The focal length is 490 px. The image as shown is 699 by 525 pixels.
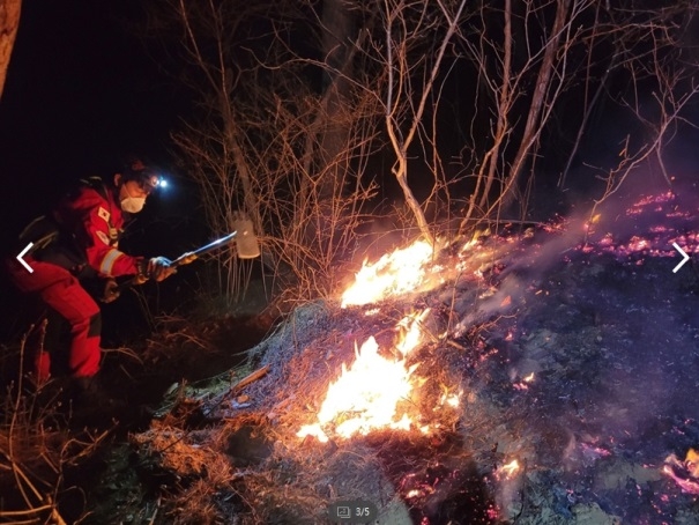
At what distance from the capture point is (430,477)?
393 cm

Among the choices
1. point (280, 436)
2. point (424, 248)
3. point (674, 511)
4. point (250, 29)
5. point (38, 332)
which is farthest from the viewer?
point (250, 29)

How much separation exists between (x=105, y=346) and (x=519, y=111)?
8980 millimetres

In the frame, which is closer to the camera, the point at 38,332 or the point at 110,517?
the point at 110,517

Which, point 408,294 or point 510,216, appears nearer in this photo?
point 408,294

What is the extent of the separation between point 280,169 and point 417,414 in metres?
4.81

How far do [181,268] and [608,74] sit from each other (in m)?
8.99

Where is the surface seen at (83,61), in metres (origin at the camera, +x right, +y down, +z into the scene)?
(-7.22, -5.45, 13.35)

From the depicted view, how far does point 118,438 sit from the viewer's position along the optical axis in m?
4.99

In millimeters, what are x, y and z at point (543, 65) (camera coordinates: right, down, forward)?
(2387, -2422, 6043)

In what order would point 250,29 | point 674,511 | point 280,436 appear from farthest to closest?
point 250,29
point 280,436
point 674,511

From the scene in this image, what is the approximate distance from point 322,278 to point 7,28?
14.5 ft

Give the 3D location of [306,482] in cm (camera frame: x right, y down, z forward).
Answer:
(-36, 183, 409)

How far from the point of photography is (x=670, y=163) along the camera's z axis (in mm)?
6590

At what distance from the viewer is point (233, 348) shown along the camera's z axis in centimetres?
732

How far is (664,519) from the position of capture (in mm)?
3332

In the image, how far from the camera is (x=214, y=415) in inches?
203

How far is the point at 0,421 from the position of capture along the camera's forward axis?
530cm

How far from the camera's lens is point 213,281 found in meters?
9.69

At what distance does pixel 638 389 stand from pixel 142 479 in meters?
4.23

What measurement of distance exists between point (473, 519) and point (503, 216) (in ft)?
14.8

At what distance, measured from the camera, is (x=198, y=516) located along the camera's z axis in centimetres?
381

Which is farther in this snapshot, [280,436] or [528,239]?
[528,239]
